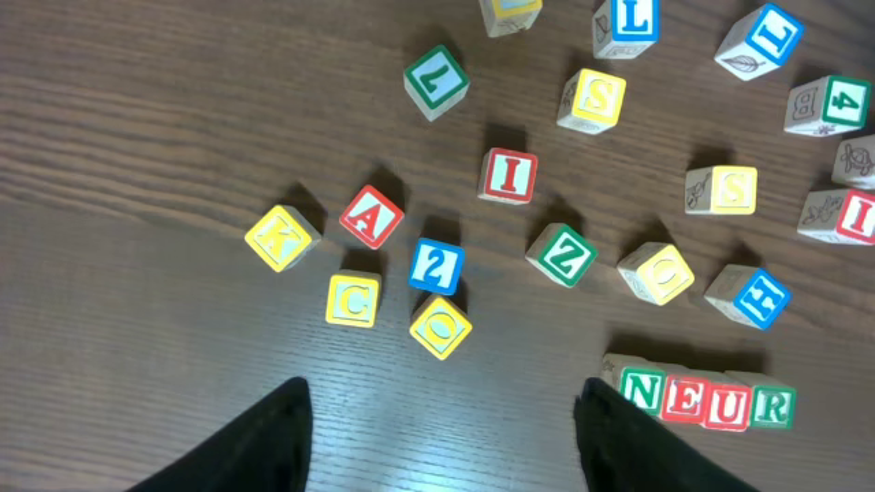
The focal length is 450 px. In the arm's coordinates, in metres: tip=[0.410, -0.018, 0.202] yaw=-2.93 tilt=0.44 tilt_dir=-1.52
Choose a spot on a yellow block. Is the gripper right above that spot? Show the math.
Yellow block: at (442, 327)
Spot straight below the gripper: (415, 289)
Offset right in the picture ≈ 0.016 m
Offset up in the picture ≈ -0.020 m
Picture right, in the arm's axes = (cos(yaw), sin(yaw)) = (cos(-2.93), sin(-2.93)) = (-0.978, -0.210)
Picture up, in the arm's axes = (-sin(yaw), cos(yaw)) = (0.210, -0.978)
Move = offset right × picture right + offset up × picture up = 0.016 × (-0.978, -0.210) + (-0.020) × (0.210, -0.978) = (-0.020, 0.016) m
Target = tip + move = (0.410, -0.018) + (-0.020, 0.016) = (0.390, -0.002) m
Length of the move = √((-0.020)² + 0.016²) = 0.026 m
Lined up (within 0.02 m)? 0.026 ≥ 0.02, so no
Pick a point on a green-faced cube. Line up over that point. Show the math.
Green-faced cube: at (435, 79)
Spot straight below the gripper: (415, 289)
Offset right in the picture ≈ 0.010 m
Offset up in the picture ≈ 0.131 m
Picture right, in the arm's axes = (cos(yaw), sin(yaw)) = (cos(-2.93), sin(-2.93)) = (-0.978, -0.210)
Picture up, in the arm's axes = (-sin(yaw), cos(yaw)) = (0.210, -0.978)
Move = offset right × picture right + offset up × picture up = 0.010 × (-0.978, -0.210) + 0.131 × (0.210, -0.978) = (0.018, -0.130) m
Target = tip + move = (0.410, -0.018) + (0.018, -0.130) = (0.428, -0.148) m
Length of the move = √(0.018² + (-0.130)²) = 0.131 m
Lined up already (within 0.02 m)? 0.131 ≥ 0.02, so no
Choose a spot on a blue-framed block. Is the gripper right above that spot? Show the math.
Blue-framed block: at (420, 284)
Spot straight below the gripper: (415, 289)
Offset right in the picture ≈ 0.002 m
Offset up in the picture ≈ 0.007 m
Picture right, in the arm's axes = (cos(yaw), sin(yaw)) = (cos(-2.93), sin(-2.93)) = (-0.978, -0.210)
Picture up, in the arm's axes = (-sin(yaw), cos(yaw)) = (0.210, -0.978)
Move = offset right × picture right + offset up × picture up = 0.002 × (-0.978, -0.210) + 0.007 × (0.210, -0.978) = (0.000, -0.007) m
Target = tip + move = (0.410, -0.018) + (0.000, -0.007) = (0.410, -0.025) m
Length of the move = √(0.000² + (-0.007)²) = 0.007 m
Lined up (within 0.02 m)? 0.007 < 0.02, so yes
